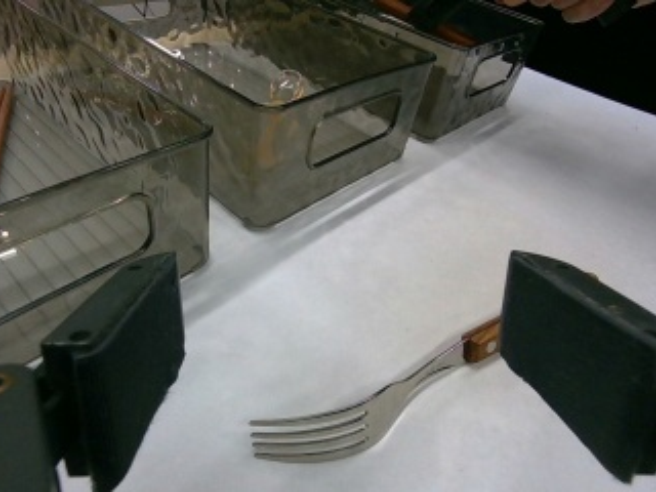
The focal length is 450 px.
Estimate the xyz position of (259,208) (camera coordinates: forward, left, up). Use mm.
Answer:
(241, 38, 21)

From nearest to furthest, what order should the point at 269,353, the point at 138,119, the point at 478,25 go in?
the point at 269,353 < the point at 138,119 < the point at 478,25

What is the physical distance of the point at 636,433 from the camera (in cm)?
7.1

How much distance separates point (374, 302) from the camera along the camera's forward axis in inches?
9.00

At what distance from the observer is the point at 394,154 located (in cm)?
32.5

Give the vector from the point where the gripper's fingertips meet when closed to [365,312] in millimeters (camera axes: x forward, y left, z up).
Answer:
(108, -14, -25)

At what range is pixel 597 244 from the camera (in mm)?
299

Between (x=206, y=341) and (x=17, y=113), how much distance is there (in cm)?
23.8

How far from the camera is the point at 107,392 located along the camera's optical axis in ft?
0.21

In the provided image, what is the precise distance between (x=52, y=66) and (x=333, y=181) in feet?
0.61

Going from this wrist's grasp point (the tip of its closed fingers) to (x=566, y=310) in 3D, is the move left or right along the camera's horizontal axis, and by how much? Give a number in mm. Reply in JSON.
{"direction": "right", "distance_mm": 39}

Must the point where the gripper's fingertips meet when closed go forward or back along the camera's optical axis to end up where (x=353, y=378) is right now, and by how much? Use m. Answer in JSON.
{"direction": "forward", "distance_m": 0.080}

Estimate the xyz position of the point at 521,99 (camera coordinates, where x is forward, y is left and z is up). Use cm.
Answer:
(47.6, -20.3, 15.4)

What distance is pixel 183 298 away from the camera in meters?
0.21

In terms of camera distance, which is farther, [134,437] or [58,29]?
[58,29]

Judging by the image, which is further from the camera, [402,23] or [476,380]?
[402,23]

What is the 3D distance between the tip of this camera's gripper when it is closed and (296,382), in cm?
9.1

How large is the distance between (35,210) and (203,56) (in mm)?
341

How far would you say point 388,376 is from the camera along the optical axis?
0.20 metres

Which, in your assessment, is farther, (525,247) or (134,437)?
(525,247)

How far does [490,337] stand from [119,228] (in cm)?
19.6

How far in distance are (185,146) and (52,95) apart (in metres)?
0.18

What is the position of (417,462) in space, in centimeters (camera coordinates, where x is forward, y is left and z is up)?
(17.1, -3.4, -8.3)

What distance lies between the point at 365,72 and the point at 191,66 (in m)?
0.15

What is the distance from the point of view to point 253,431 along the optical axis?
0.17 meters

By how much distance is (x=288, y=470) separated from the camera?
160 mm

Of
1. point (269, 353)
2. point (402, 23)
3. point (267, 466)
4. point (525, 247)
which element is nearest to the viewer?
point (267, 466)
